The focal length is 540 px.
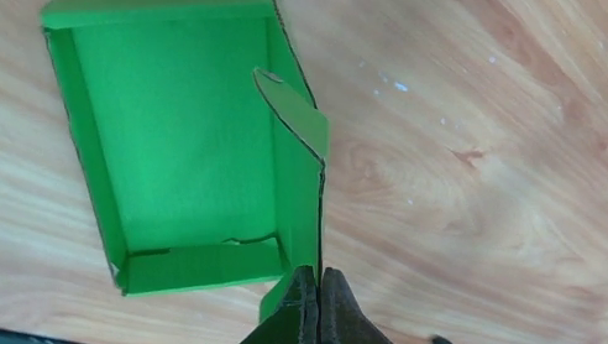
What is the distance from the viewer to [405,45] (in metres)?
0.260

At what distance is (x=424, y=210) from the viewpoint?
33.0 centimetres

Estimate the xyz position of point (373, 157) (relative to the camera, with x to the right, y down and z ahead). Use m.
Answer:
(0.038, -0.007, 0.292)

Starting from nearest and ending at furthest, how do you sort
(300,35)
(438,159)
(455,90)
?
(300,35) → (455,90) → (438,159)

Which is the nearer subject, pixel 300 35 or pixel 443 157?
pixel 300 35

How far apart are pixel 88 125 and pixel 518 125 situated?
23.5 cm

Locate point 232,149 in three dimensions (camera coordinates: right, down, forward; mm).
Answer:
(-32, -10, 246)

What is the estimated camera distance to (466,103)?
0.293 m

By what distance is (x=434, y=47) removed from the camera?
26.7 cm

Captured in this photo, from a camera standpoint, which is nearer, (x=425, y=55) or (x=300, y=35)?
(x=300, y=35)

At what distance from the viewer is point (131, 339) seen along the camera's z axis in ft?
0.997

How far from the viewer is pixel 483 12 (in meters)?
0.265

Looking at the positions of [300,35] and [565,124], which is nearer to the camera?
[300,35]

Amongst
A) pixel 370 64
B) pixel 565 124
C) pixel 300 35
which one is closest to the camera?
pixel 300 35

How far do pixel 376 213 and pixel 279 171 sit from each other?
9.6 centimetres

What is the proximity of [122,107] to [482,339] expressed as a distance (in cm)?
35.7

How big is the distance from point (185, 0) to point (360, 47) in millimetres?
86

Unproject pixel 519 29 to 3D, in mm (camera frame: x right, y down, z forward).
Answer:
(112, -74, 278)

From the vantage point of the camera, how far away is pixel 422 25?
257 millimetres

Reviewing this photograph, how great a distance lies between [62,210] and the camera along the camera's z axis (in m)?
0.246

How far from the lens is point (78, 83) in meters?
0.213

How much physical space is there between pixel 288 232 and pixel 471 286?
0.202m

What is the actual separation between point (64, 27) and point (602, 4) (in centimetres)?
26.5
